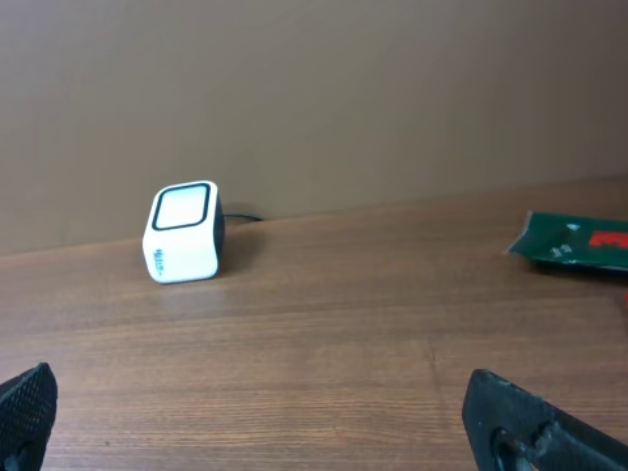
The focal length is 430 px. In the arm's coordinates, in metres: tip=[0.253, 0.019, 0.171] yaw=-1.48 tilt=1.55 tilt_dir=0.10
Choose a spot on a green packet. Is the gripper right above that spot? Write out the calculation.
Green packet: pixel (603, 245)
Going straight down, the gripper lands: below the picture
Error right in the picture ≈ 0.298 m
Error up in the picture ≈ 0.288 m
Picture right, in the arm's axes = (cos(yaw), sin(yaw)) = (cos(-1.48), sin(-1.48)) = (0.091, -0.996)
Picture up, in the arm's axes = (-sin(yaw), cos(yaw)) = (0.996, 0.091)
Move = error right * picture right + error up * picture up = 0.298 * (0.091, -0.996) + 0.288 * (0.996, 0.091) = (0.314, -0.271) m
Goal = tip + move = (0.253, 0.019) + (0.314, -0.271) = (0.567, -0.252) m
Distance to move = sqrt(0.314^2 + (-0.271)^2) = 0.415 m
Lined up (within 0.02 m)? 0.415 >= 0.02, so no
